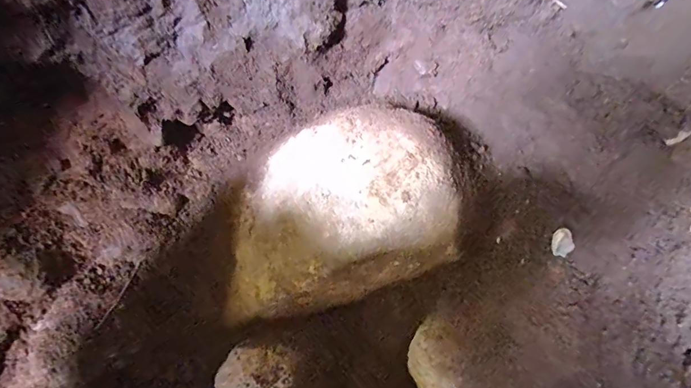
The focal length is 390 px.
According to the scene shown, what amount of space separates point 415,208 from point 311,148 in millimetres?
152

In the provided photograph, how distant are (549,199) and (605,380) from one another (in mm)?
196

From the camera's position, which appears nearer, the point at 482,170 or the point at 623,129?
the point at 623,129

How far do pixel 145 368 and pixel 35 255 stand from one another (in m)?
0.20

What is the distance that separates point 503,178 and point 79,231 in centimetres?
55.4

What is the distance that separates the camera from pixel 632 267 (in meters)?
0.37

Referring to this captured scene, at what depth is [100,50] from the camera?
43.5cm

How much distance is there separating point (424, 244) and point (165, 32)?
374 millimetres

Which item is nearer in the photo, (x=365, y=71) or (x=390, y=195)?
(x=390, y=195)

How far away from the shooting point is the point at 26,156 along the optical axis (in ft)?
1.57

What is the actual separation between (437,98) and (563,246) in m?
0.23

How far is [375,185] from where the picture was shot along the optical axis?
38.8cm

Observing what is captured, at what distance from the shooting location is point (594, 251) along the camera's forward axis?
41.8cm

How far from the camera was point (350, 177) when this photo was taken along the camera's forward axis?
405mm

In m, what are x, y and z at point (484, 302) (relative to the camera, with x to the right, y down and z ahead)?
(0.151, 0.118, 0.422)

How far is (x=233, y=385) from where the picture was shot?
0.46m

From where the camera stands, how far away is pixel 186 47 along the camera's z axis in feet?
1.50

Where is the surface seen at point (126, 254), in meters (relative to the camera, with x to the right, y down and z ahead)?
(-0.301, 0.083, 0.529)

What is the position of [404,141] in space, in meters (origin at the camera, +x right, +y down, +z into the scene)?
(0.062, -0.055, 0.409)

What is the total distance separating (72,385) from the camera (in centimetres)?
47.5

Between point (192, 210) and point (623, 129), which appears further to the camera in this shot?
point (192, 210)
